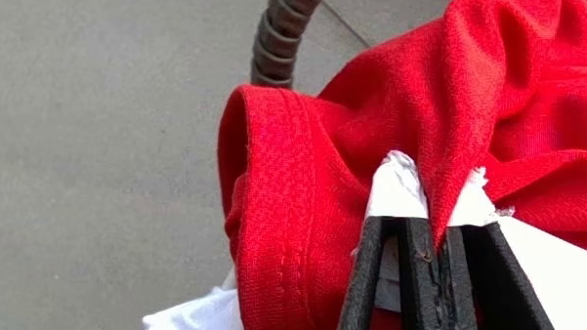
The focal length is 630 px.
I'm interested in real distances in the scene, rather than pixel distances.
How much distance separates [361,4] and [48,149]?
0.33m

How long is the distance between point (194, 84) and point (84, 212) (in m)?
0.16

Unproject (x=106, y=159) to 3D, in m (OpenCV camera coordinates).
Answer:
(-0.175, -0.004, 0.629)

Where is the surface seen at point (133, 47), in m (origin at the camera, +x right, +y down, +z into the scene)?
(-0.155, -0.115, 0.654)

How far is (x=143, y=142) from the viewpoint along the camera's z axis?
0.63 meters

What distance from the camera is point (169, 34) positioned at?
2.123 ft

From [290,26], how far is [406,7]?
1.396 ft

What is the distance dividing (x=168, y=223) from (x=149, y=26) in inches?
7.85

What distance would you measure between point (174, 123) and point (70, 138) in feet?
0.34

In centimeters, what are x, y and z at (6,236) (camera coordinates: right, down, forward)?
(-26.9, 6.9, 63.0)

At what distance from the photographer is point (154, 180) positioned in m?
0.61

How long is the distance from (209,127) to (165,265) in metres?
0.13

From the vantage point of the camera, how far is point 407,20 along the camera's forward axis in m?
0.59

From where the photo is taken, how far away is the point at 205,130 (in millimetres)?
616

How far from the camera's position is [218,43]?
2.074 ft

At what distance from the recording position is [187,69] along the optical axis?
2.081 feet

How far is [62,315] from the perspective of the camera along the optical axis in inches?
23.61

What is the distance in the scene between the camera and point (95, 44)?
0.67m
